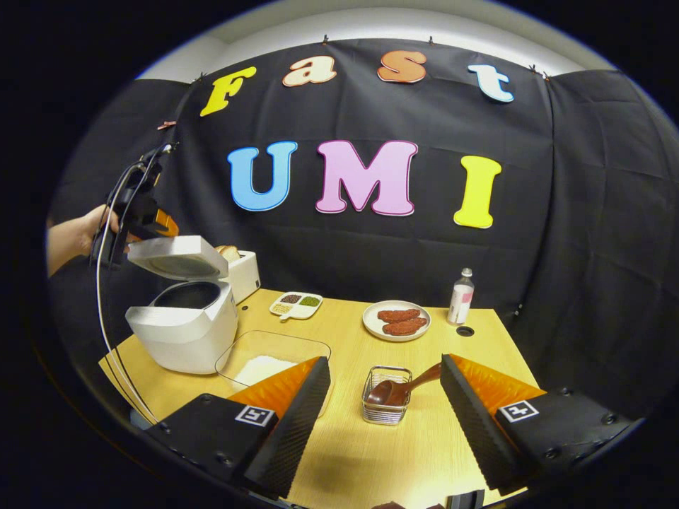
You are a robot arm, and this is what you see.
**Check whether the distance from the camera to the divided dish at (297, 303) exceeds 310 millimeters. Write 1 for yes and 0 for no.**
1

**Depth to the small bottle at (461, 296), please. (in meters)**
0.55 meters

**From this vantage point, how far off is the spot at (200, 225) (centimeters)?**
88 centimeters

